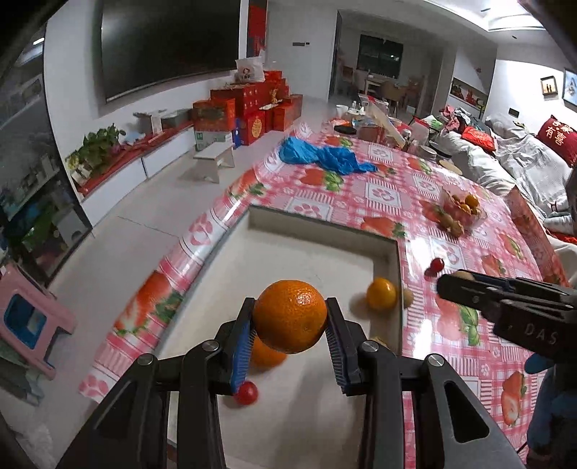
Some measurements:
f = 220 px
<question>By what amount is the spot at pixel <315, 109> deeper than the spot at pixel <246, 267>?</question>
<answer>112.5in</answer>
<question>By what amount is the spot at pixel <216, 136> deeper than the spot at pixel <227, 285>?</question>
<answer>55.7in</answer>
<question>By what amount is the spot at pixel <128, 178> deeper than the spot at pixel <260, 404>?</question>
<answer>39.0in</answer>
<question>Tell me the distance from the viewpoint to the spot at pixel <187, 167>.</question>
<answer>60.3in</answer>
